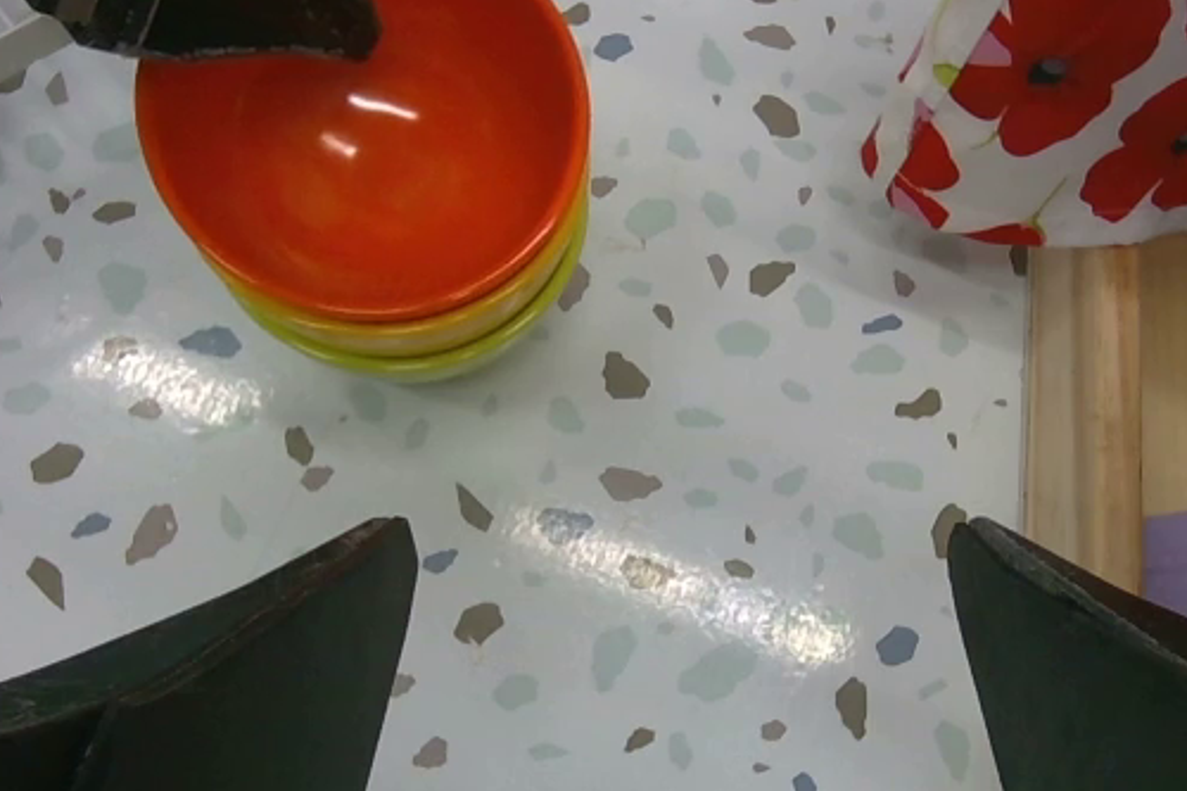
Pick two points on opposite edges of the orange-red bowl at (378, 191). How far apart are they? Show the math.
Actual span ≈ 10.9 cm
Edges: (211, 261), (550, 0)
Apparent span = sqrt((550 - 211)^2 + (261 - 0)^2) = 428 px
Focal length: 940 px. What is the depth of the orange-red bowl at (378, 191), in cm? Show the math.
Distance = focal length * actual span / apparent span = 940 * 10.9 / 428 = 23.9 cm
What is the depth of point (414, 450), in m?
0.315
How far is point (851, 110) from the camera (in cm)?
37.7
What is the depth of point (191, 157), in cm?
23.3
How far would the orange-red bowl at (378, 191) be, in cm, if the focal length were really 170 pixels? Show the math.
Distance = focal length * actual span / apparent span = 170 * 10.9 / 428 = 4.3 cm
